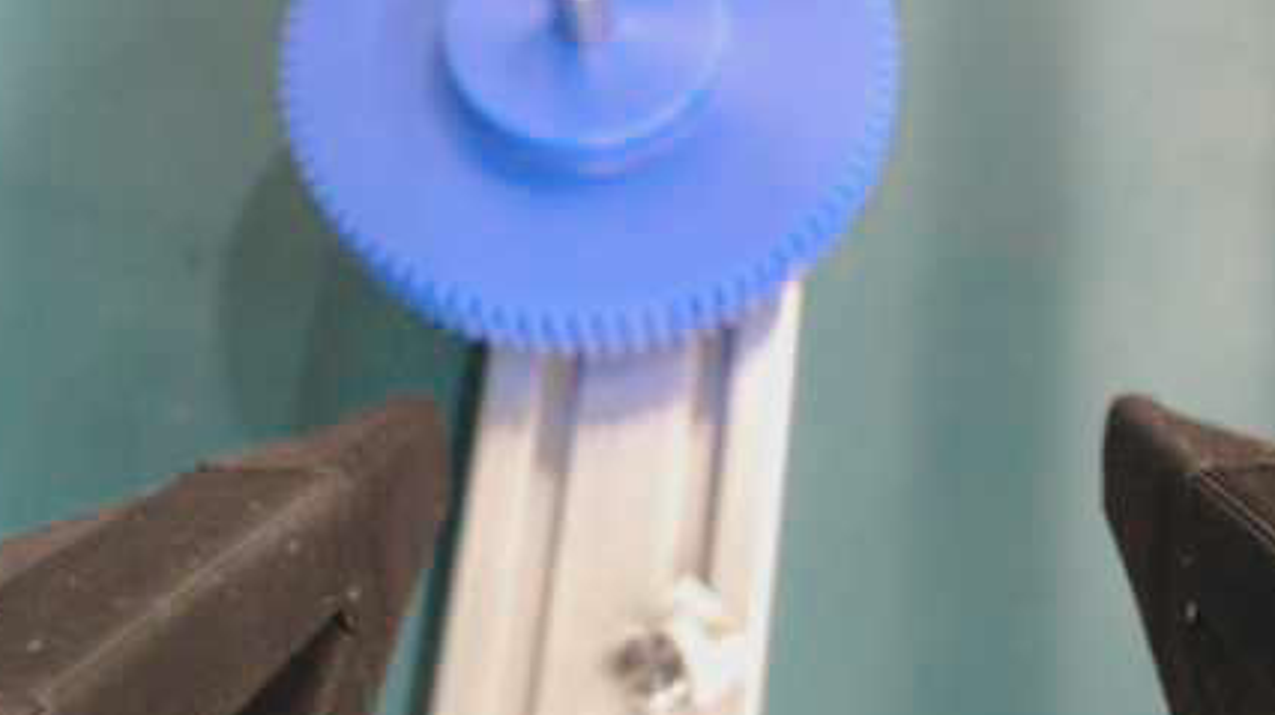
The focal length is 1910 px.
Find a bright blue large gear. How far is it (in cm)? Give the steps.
Location: (555, 195)
Opposite edges: (282, 58), (893, 107)
Span in the image = √((893 - 282)² + (107 - 58)²) = 613 px
Actual span ≈ 11.5 cm
Depth = focal length × actual span / span in the image = 1910 × 11.5 / 613 = 35.8 cm
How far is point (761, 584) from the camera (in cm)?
37.2
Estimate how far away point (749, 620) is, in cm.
36.5
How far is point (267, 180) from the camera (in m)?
0.418
